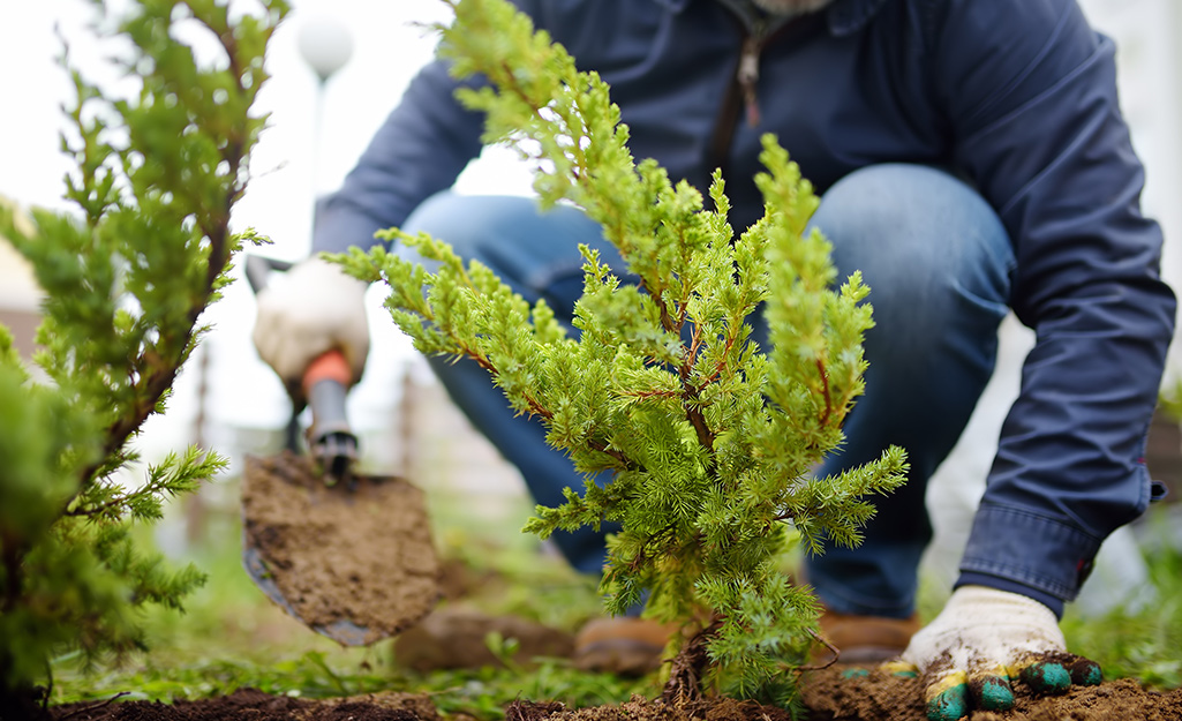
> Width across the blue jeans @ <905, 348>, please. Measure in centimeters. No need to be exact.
Approximately 38 cm
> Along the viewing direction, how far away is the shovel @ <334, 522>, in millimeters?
Approximately 927 mm
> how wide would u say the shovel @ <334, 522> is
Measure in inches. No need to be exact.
Approximately 7 in
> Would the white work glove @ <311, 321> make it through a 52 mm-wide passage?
No
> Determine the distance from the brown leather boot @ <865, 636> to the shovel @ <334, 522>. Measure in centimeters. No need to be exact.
Approximately 50 cm
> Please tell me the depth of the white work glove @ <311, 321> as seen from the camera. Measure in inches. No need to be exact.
Approximately 36 in
